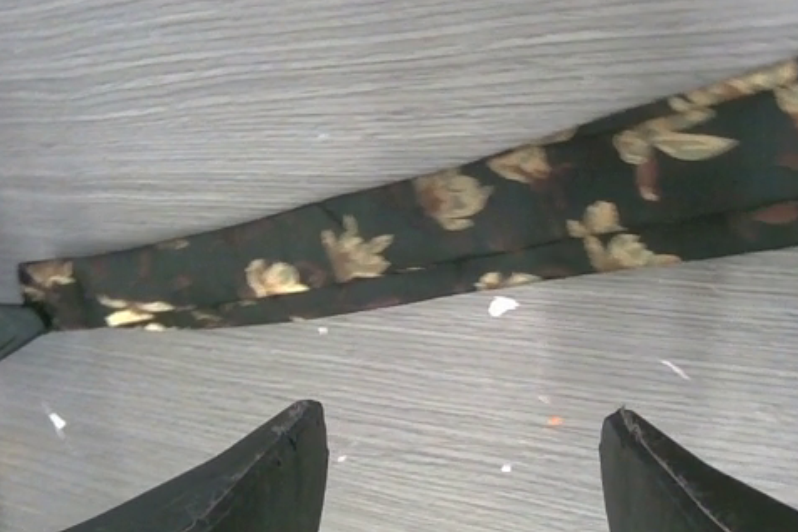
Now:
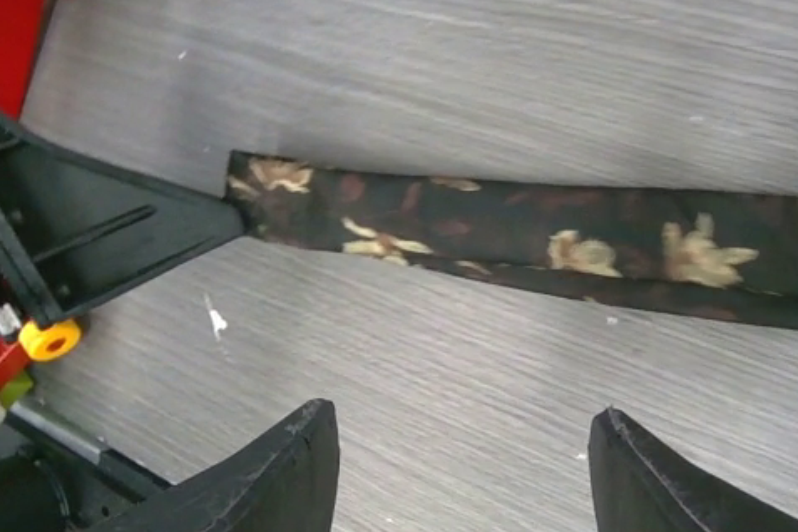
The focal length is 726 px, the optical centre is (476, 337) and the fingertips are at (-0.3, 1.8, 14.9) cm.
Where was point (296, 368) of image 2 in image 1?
[123, 445]
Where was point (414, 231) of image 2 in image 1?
[153, 293]
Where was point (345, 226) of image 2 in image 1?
[101, 302]
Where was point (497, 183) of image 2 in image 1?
[199, 235]
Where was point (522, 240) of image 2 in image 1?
[229, 278]
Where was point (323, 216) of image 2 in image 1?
[86, 298]
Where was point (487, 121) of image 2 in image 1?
[185, 188]
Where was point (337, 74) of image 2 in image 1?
[75, 183]
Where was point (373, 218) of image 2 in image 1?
[123, 290]
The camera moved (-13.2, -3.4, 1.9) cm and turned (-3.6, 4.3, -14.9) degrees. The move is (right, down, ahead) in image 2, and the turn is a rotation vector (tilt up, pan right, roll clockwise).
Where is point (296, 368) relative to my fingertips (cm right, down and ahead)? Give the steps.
Same point in image 1: (123, 445)
Lens distortion: small
With the camera's turn undone = (123, 445) rotated by (3.6, -4.3, 14.9) degrees = (44, 298)
Shift in x = 44 - 296 = -252 px
Pixels from centre = 44 - 476 = -432 px
Depth = (focal length * move right - pixels from centre * move ahead) / shift = (726 * (-13.2) - (-432) * 1.9) / (-252) = (-9583.2 - (-820.8)) / (-252) = -8762.4 / (-252) = 34.8 cm
Right of the camera = (x - centre x) * depth / focal length = (296 - 476) * 34.8 / 726 = -8.6 cm
Down from the camera = (y - centre y) * depth / focal length = (368 - 337) * 34.8 / 726 = 1.5 cm
From the fingertips = (right, down, depth) - fingertips = (-8.6, 1.5, 34.8) - (-0.3, 1.8, 14.9) = (-8.3, -0.3, 19.9) cm
Between the fingers? no
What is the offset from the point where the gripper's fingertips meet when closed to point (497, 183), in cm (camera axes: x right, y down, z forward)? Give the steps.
Same point in image 1: (199, 235)
Lens distortion: small
With the camera's turn undone = (199, 235) rotated by (3.6, -4.3, 14.9) degrees = (175, 106)
Shift in x = 175 - 497 = -322 px
Pixels from centre = 175 - 476 = -301 px
Depth = (focal length * move right - pixels from centre * move ahead) / shift = (726 * (-13.2) - (-301) * 1.9) / (-322) = (-9583.2 - (-571.9)) / (-322) = -9011.3 / (-322) = 28.0 cm
Right of the camera = (x - centre x) * depth / focal length = (497 - 476) * 28.0 / 726 = 0.8 cm
Down from the camera = (y - centre y) * depth / focal length = (183 - 337) * 28.0 / 726 = -5.9 cm
From the fingertips = (right, down, depth) - fingertips = (0.8, -5.9, 28.0) - (-0.3, 1.8, 14.9) = (1.1, -7.7, 13.1) cm
Between the fingers? no
